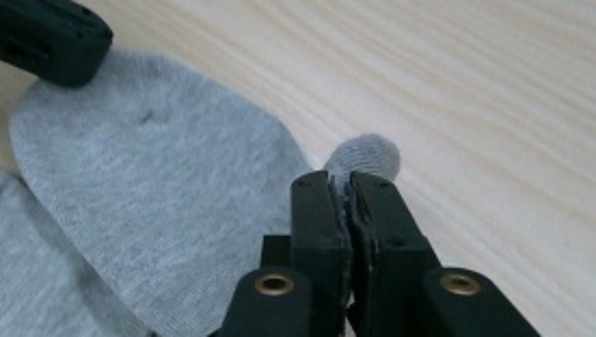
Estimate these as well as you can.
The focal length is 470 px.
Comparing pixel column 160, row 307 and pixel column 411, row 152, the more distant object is pixel column 411, row 152.
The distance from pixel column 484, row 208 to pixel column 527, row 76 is 0.070 meters.
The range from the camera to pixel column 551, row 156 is 0.173 meters.
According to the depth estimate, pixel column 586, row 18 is 0.216 meters from the camera.
